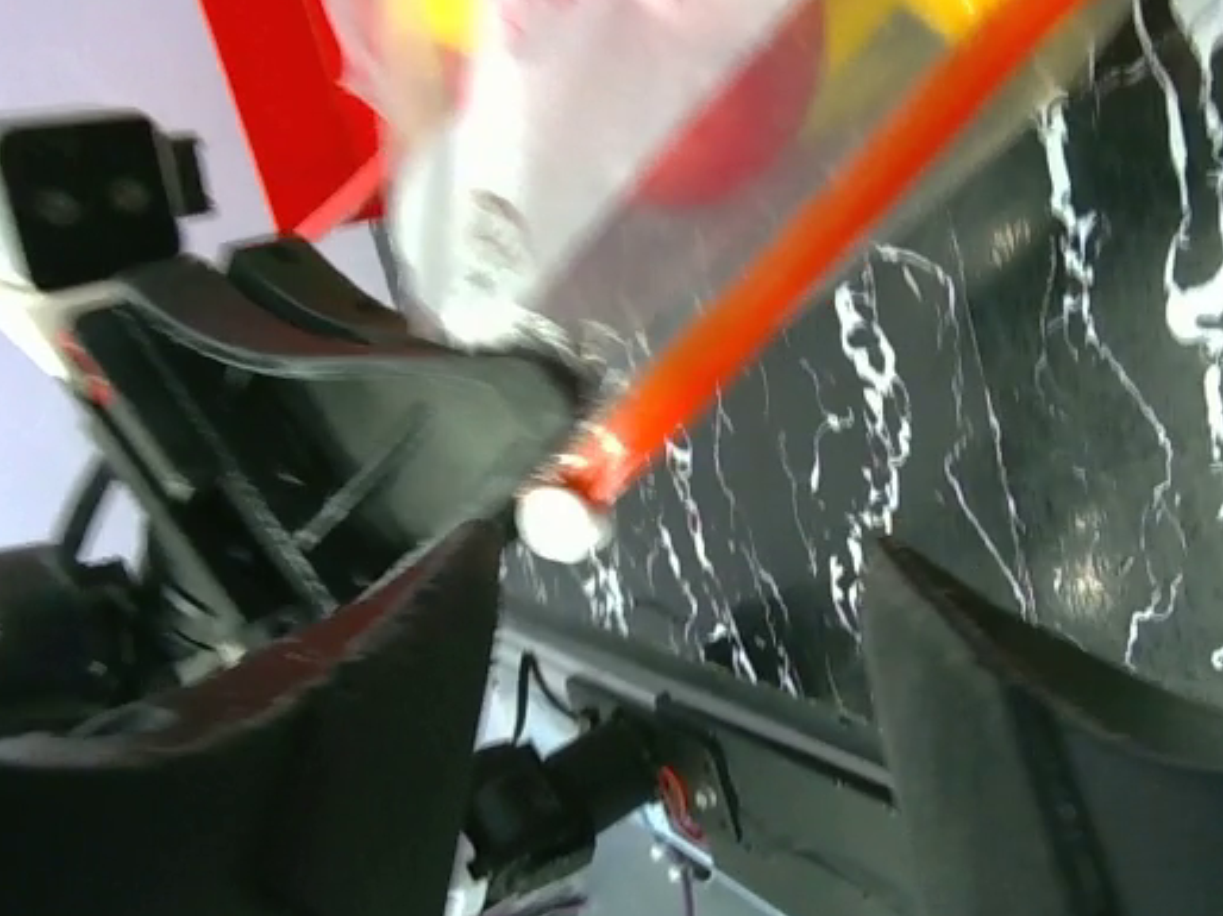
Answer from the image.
Depth of the red round fruit near column 755, row 117 from the viewer? Report lengths in cm. Roughly is fine. Don't use digits.
=> eighteen centimetres
How long is it, the red round fruit near column 755, row 117? Report lengths in cm. Roughly is fine. Don't use digits.
=> four centimetres
